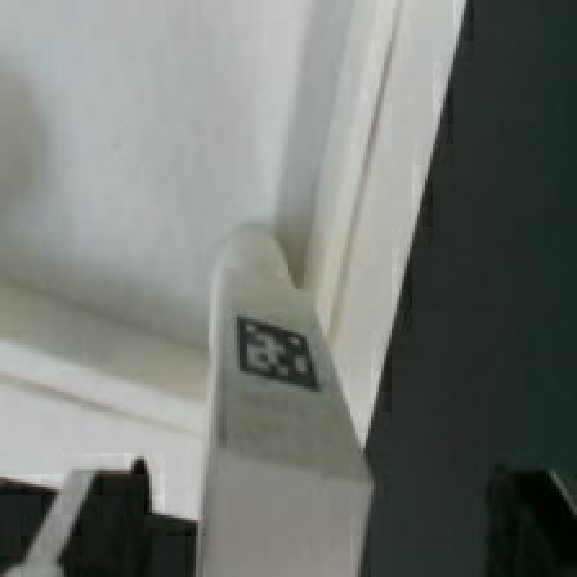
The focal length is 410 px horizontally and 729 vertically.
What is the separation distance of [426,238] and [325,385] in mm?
96

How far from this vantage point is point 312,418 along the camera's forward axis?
91mm

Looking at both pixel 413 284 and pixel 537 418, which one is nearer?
pixel 413 284

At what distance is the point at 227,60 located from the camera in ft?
0.491

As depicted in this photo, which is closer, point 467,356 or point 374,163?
point 374,163

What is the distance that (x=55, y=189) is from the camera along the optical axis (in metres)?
0.148

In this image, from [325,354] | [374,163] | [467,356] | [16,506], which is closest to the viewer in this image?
[325,354]

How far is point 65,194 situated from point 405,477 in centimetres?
16.7

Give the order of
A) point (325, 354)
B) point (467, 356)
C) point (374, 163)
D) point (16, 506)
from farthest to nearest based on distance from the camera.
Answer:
point (467, 356), point (16, 506), point (374, 163), point (325, 354)

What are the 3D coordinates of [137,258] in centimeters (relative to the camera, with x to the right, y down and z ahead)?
(-6.0, -0.5, 15.9)

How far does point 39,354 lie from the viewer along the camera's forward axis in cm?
13.5

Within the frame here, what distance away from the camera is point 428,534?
216 mm

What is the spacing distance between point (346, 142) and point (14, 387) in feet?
0.397

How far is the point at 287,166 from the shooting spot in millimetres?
161

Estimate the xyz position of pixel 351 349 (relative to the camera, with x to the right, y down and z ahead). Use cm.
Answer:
(2.2, 1.4, 15.2)

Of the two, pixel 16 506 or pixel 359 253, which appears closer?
pixel 359 253

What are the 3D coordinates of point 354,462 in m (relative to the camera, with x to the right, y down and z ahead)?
(0.013, 0.021, 0.085)

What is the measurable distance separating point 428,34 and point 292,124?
0.172 ft

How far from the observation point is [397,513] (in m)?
0.209

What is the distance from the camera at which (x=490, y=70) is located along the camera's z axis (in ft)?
0.555

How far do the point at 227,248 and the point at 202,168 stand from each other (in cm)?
2.0

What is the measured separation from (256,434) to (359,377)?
0.080 meters

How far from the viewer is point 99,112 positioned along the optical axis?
0.146 metres
